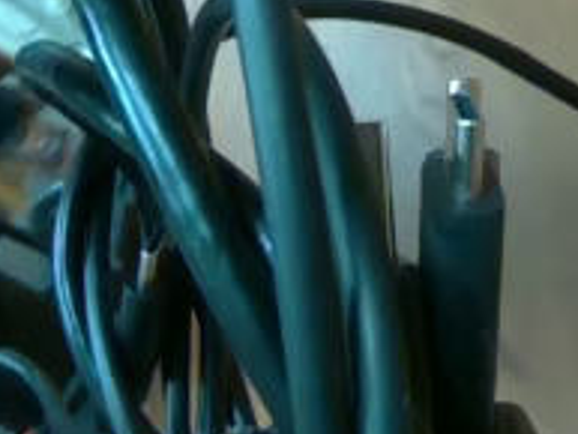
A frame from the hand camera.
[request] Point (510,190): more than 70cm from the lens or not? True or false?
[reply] False.
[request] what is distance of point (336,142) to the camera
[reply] 8.7cm.
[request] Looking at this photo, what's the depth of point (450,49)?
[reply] 48.1cm.
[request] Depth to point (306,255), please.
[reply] 8.2cm.
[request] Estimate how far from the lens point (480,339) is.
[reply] 8.6cm.
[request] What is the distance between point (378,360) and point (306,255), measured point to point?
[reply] 1.0cm.
